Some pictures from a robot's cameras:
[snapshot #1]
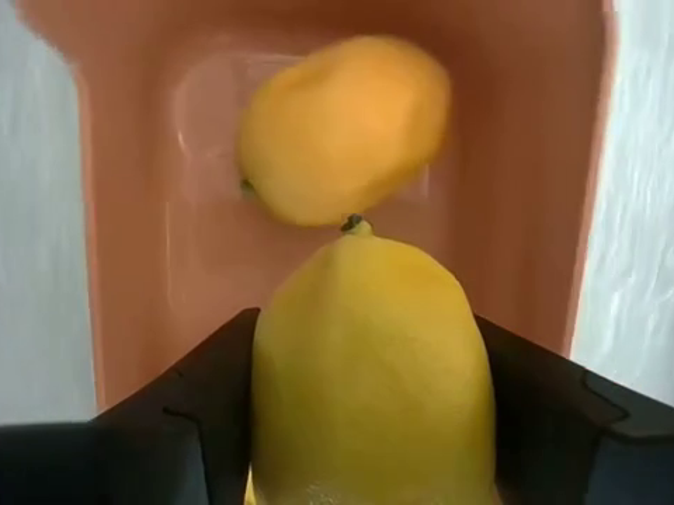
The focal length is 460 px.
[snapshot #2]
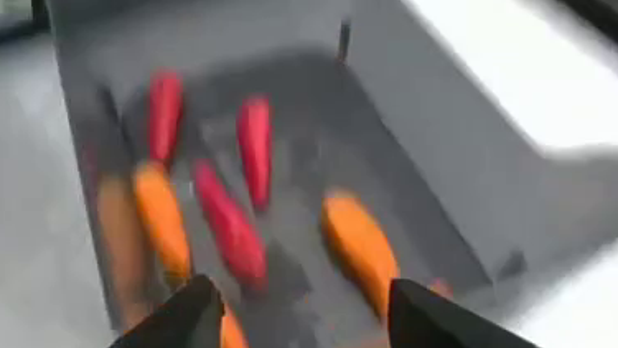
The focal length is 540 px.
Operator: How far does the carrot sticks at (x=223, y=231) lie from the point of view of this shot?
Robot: ~0.217m
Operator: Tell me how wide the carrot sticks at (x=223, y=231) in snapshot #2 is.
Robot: ~0.016m
